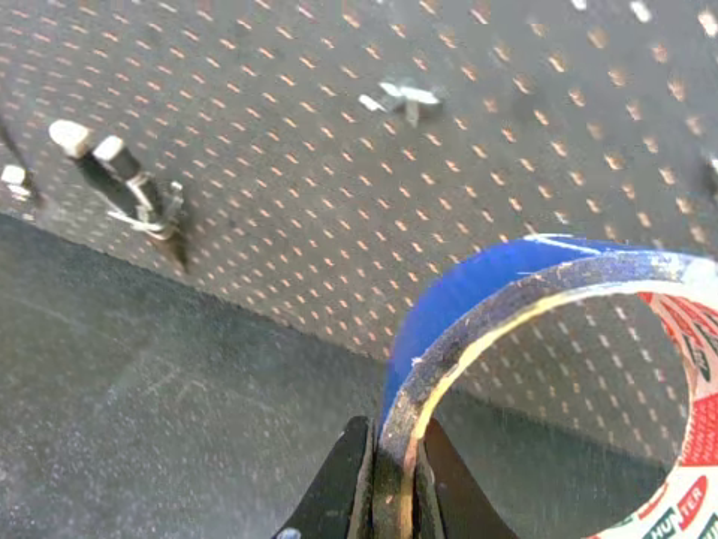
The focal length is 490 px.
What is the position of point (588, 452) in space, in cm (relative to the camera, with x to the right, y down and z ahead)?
(17.1, 13.6, 35.1)

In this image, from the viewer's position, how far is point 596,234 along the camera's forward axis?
0.830 ft

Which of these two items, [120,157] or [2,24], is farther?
[2,24]

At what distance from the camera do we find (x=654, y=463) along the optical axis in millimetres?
340

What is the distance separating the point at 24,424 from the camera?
0.393 metres

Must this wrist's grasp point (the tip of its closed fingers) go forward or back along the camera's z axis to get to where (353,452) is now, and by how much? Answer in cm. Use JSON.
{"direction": "back", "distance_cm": 1.7}

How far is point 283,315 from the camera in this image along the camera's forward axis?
0.428m

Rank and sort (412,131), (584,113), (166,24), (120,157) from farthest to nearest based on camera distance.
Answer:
(120,157)
(166,24)
(412,131)
(584,113)

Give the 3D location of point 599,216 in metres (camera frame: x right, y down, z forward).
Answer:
(0.125, -0.028, 0.246)

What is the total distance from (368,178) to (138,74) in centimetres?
16.6

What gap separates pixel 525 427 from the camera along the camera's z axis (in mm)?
366

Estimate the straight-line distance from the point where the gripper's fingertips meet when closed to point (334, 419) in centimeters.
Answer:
29.6

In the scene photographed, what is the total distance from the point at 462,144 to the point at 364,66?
0.065m

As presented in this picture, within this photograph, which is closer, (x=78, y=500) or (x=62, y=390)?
(x=78, y=500)

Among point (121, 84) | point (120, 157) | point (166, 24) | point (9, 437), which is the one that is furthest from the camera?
point (9, 437)

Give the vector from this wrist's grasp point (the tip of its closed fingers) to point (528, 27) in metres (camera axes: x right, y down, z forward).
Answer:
(0.067, -0.136, 0.109)

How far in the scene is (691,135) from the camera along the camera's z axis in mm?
204

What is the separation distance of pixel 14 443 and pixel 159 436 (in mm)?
108

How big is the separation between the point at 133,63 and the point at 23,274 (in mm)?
282

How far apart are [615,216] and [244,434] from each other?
29.9 cm

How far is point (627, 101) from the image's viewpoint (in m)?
0.208

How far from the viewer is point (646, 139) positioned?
0.214m

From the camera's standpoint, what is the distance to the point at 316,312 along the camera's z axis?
0.405 meters

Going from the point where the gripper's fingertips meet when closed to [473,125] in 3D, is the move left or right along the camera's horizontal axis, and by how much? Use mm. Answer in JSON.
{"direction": "right", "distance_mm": 51}

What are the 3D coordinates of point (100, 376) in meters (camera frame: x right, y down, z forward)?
(-0.212, 0.088, 0.417)

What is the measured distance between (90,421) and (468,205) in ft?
1.087

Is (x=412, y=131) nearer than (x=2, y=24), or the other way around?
(x=412, y=131)
